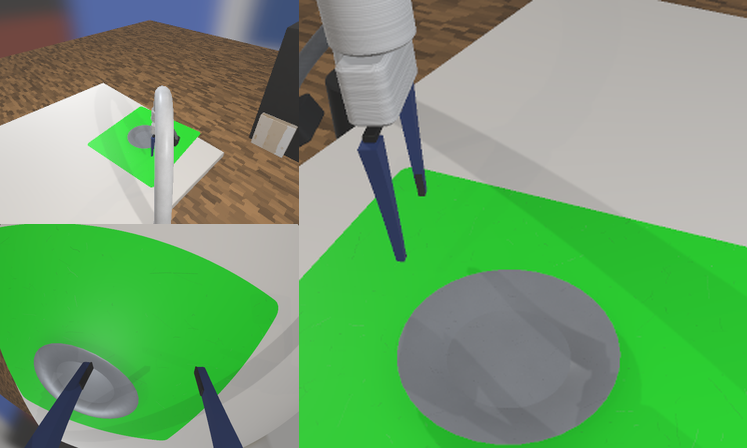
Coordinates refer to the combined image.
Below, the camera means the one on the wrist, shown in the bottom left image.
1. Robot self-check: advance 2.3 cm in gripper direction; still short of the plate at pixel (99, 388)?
Yes
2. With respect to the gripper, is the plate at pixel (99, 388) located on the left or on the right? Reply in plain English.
With the gripper as reference, the plate at pixel (99, 388) sits to the left.
